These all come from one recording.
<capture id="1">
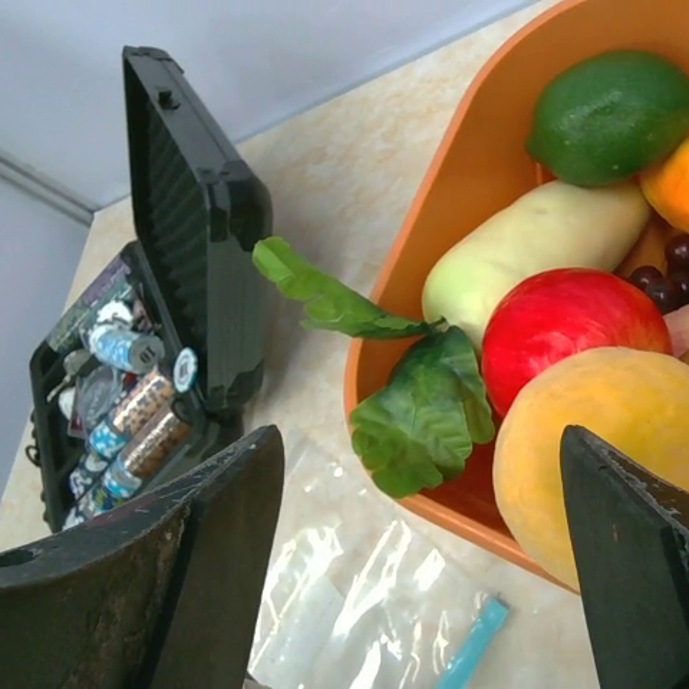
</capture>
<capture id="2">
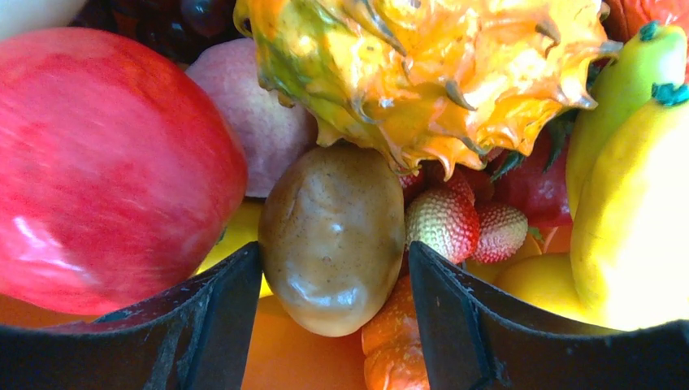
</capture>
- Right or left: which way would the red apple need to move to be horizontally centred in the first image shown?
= left
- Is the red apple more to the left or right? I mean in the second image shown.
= left
